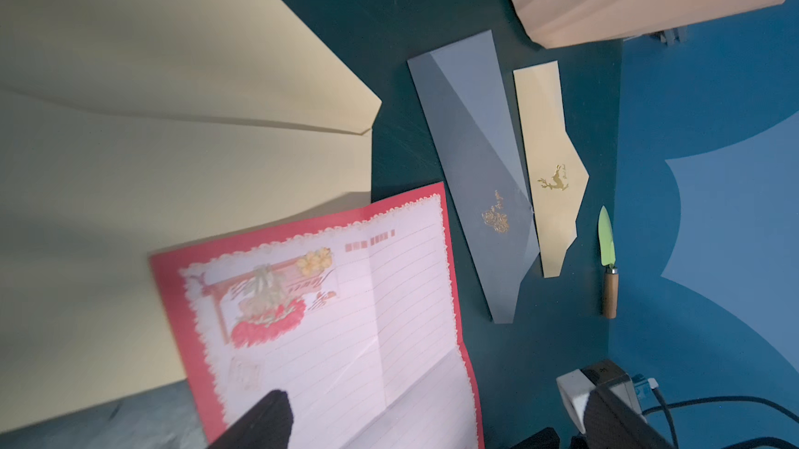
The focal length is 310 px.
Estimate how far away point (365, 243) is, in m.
0.177
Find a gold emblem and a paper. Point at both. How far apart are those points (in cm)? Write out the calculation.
Gold emblem: pixel (496, 218), depth: about 22.8 cm
Paper: pixel (558, 176), depth: about 31.7 cm
Offset in the image plane: about 8.9 cm
Depth offset = 31.7 - 22.8 = 8.9 cm
Total distance = sqrt(offset in the image plane^2 + depth offset^2) = sqrt(8.9^2 + 8.9^2) = 12.6 cm
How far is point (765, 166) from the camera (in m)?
0.491
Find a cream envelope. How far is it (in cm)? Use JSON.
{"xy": [185, 118], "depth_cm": 11.6}
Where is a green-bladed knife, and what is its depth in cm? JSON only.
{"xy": [605, 228], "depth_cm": 52.8}
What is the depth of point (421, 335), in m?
0.217
